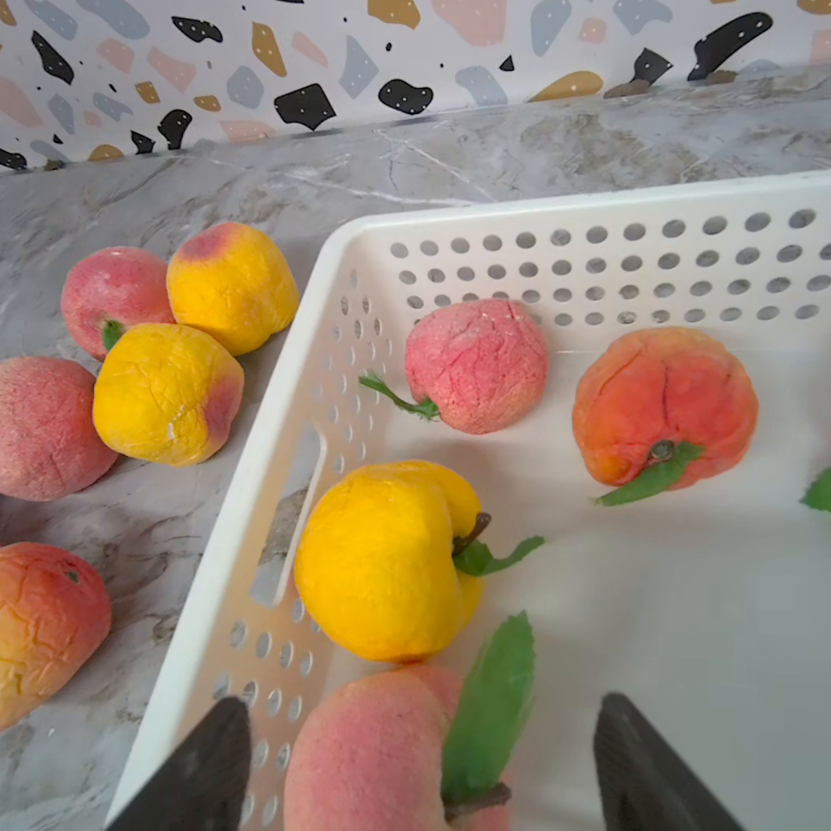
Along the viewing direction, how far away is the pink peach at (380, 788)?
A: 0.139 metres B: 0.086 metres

A: 0.139 metres

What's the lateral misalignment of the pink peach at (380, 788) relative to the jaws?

Left: 0.012 metres.

